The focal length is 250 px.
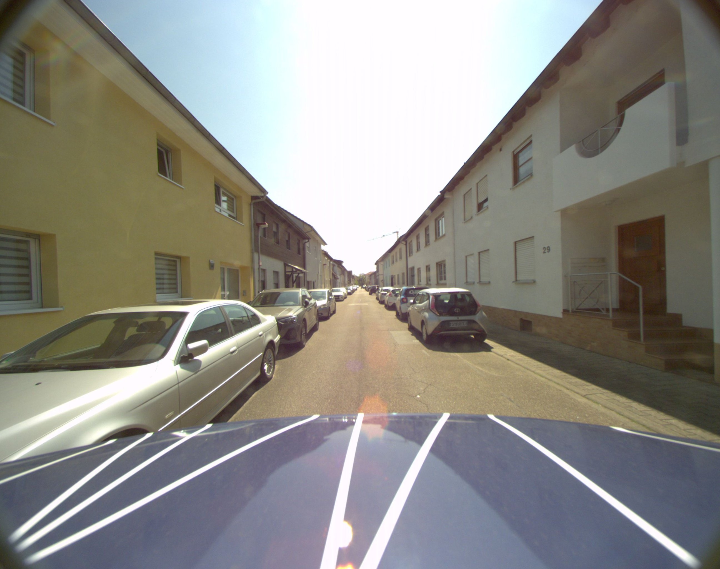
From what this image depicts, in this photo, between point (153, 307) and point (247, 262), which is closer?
point (153, 307)

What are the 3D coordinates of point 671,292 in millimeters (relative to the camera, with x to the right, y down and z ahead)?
(5979, 99, 4872)

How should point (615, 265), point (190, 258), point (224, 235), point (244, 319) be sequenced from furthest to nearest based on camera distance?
point (224, 235)
point (190, 258)
point (615, 265)
point (244, 319)

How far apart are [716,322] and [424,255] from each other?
15.9 m

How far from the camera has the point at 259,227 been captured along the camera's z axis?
11.0 metres

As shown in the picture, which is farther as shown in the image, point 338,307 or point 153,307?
point 338,307

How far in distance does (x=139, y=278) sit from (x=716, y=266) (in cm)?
975

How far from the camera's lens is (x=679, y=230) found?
4755mm

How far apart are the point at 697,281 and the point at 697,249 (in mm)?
569

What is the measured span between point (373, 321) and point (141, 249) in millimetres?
8653

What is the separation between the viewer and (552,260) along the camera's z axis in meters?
6.34

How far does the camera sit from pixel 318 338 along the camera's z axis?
845cm

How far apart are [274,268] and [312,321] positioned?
7.08m

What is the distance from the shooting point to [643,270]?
18.0 ft

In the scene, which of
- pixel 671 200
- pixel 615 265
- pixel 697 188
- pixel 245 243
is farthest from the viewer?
pixel 245 243

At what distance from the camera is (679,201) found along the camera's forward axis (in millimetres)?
4739

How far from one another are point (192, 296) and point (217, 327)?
477 centimetres

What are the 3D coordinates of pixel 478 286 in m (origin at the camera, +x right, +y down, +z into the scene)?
(4.84, -0.04, 10.44)

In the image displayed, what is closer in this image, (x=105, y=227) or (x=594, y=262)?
(x=105, y=227)

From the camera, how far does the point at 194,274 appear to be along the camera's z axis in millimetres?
7139

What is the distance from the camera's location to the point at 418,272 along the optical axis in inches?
845

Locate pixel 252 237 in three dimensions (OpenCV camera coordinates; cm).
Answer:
(-468, -214, 1081)

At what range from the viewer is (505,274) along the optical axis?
8.51 metres
